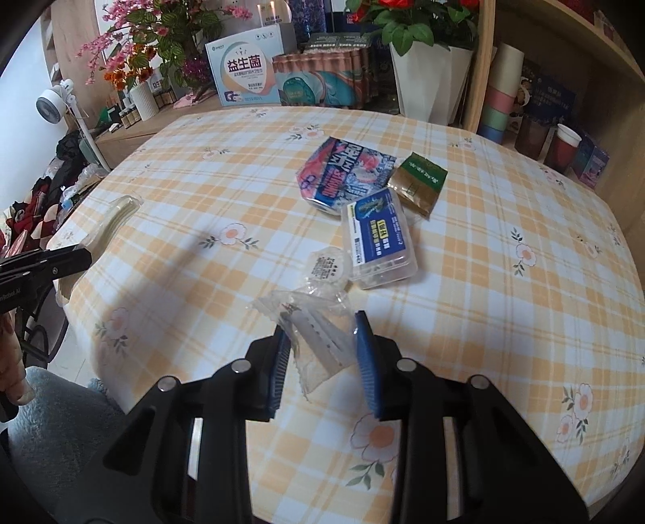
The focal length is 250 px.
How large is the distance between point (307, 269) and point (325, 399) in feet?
0.340

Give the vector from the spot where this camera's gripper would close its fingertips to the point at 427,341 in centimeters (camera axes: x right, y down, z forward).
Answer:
(7.8, 2.6, 4.0)

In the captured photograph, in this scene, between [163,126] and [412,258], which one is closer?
[412,258]

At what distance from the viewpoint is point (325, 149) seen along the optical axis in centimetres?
27.0

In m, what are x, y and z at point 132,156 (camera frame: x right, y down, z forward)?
(-0.495, -0.265, 0.462)

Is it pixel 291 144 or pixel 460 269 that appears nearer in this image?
pixel 460 269

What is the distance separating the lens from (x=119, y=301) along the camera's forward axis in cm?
20.7

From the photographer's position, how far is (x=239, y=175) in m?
0.316

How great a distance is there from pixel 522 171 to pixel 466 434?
43.7 cm

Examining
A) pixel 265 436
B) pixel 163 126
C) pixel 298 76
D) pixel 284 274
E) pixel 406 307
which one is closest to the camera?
pixel 265 436

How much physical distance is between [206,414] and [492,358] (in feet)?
0.647

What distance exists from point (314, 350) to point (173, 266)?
20.1 centimetres

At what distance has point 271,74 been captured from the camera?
0.513 m

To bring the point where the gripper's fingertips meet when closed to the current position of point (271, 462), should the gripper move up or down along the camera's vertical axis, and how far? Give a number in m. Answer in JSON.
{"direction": "down", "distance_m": 0.102}

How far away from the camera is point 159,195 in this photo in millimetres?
316

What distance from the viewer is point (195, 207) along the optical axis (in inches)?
11.20

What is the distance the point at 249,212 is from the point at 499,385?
0.295 meters

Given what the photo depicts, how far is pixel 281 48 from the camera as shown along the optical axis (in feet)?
1.448

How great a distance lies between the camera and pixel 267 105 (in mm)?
587

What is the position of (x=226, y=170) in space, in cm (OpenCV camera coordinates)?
(-14.0, -12.9, 32.9)

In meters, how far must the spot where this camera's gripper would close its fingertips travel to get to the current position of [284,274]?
0.094

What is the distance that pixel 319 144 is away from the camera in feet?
1.145

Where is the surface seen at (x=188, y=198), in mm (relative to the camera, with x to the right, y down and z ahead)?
(-184, -82, 298)

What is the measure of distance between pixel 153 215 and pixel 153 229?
3.2 cm

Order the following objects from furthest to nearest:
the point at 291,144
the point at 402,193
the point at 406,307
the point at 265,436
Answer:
the point at 291,144
the point at 402,193
the point at 406,307
the point at 265,436

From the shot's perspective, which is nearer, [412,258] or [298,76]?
[412,258]

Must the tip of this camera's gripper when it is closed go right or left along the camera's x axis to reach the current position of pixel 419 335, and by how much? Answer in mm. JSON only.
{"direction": "right", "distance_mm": 72}
